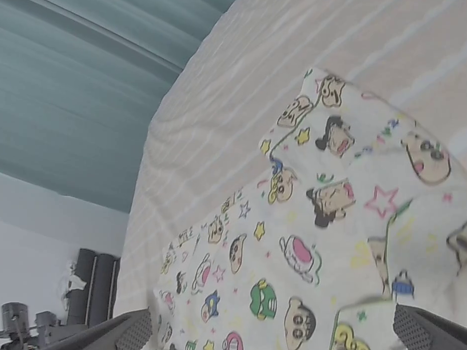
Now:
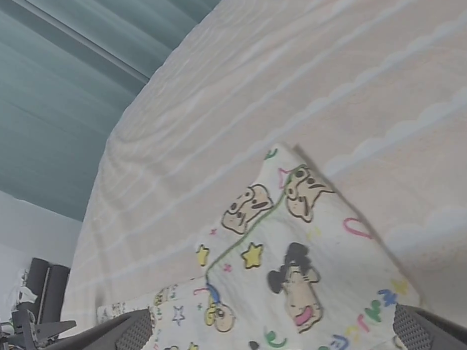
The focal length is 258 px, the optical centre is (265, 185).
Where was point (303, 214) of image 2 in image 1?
[334, 102]
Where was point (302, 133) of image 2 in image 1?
[328, 62]
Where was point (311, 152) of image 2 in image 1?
[335, 71]
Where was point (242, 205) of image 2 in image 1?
[291, 111]
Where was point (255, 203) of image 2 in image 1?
[300, 107]
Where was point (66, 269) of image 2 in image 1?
[111, 256]
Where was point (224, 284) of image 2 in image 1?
[284, 156]
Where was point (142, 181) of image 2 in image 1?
[196, 139]
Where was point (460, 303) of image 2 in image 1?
[441, 120]
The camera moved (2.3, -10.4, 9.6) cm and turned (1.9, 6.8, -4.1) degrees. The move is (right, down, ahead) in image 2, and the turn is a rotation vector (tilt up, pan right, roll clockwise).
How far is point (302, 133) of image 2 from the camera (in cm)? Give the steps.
In image 1: (328, 62)
Lens distortion: too large to triangulate
Estimated depth ≈ 25.4 cm
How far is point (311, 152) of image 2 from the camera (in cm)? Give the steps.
In image 1: (335, 71)
Lens distortion: too large to triangulate
Estimated depth ≈ 23.7 cm
